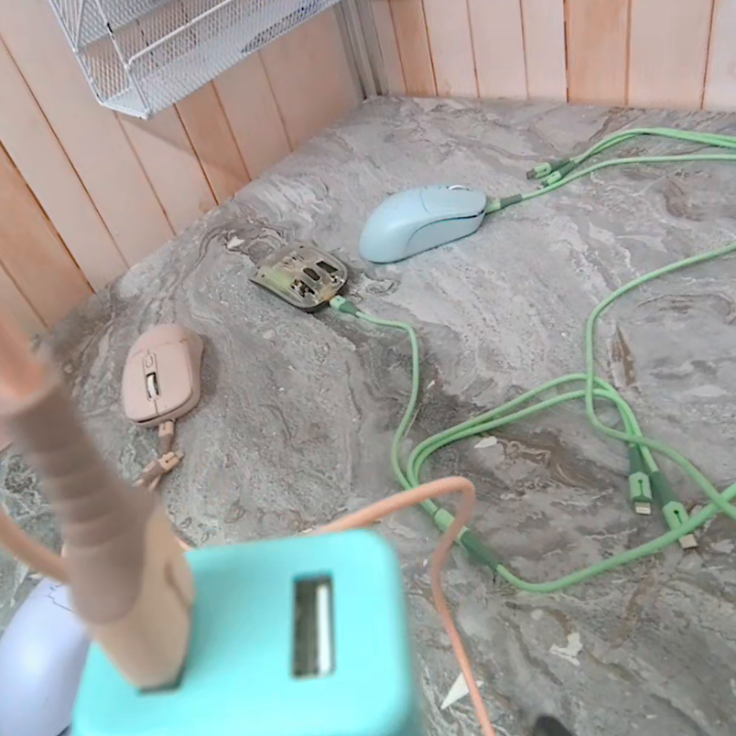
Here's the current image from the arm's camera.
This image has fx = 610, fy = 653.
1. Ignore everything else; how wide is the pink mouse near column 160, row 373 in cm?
About 6.4 centimetres, judging by the image.
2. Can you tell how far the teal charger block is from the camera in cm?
Somewhere near 7.0 centimetres.
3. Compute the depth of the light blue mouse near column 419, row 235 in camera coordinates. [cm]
Close to 50.2 centimetres.
